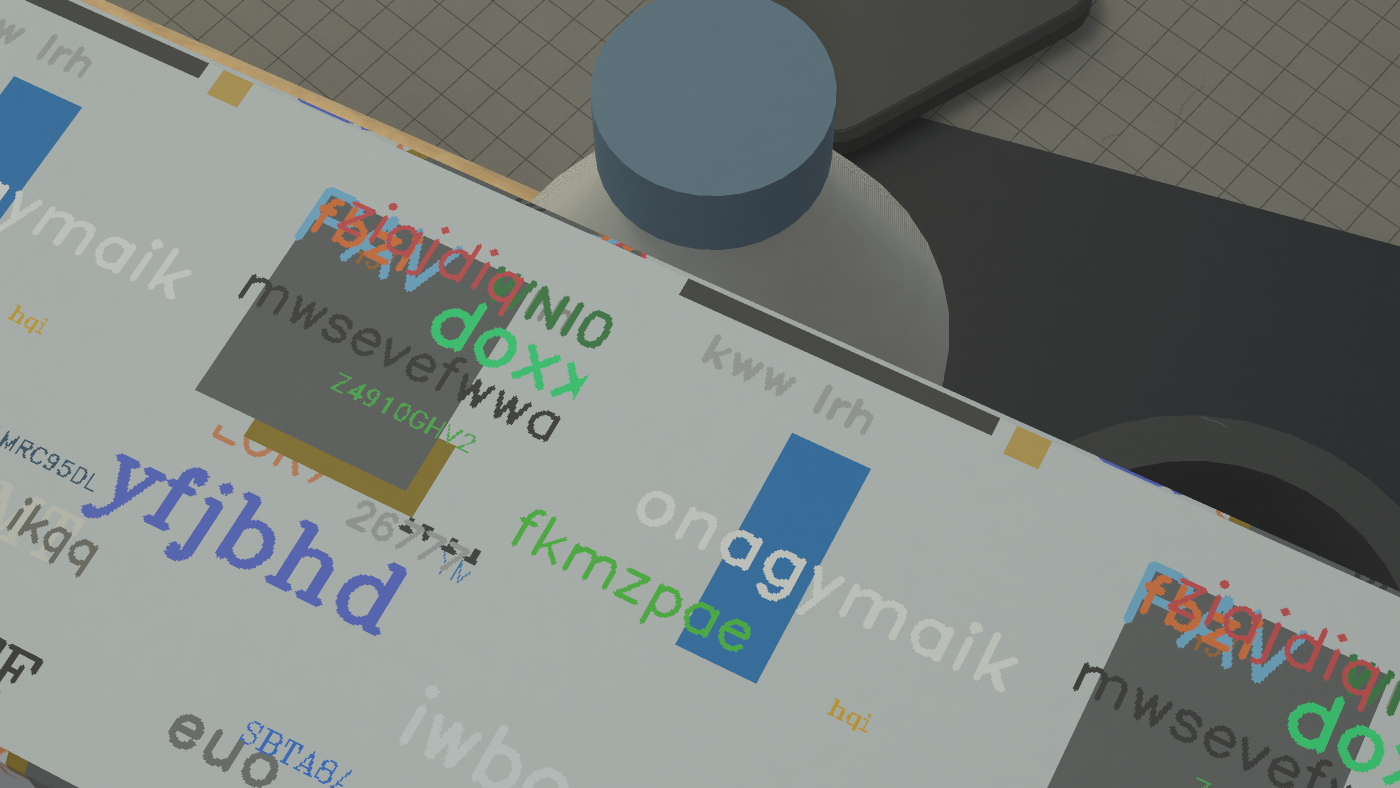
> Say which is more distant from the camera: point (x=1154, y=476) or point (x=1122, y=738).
point (x=1154, y=476)
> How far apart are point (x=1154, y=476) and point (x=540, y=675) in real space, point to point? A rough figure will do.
12 inches
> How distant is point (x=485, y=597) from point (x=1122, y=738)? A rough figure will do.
2 inches
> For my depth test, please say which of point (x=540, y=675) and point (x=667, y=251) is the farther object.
point (x=667, y=251)
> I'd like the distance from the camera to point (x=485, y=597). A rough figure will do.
7 inches
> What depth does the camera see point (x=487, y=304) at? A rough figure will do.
8 inches
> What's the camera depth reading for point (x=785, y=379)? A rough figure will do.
8 inches
